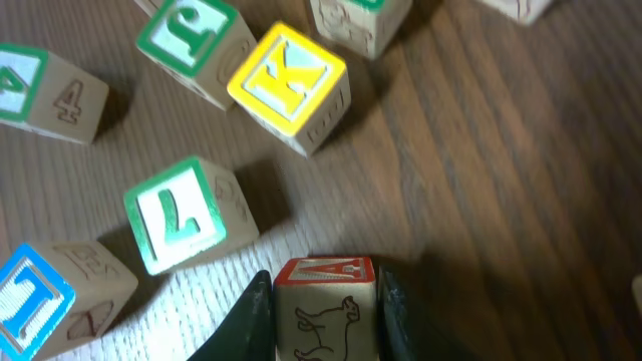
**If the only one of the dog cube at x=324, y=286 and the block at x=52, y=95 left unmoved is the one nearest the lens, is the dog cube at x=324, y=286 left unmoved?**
Yes.

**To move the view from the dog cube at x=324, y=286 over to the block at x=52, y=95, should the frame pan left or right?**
Left.

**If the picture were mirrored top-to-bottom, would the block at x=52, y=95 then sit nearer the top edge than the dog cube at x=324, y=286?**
No.

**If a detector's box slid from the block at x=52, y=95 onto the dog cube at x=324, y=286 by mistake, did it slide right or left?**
Right.

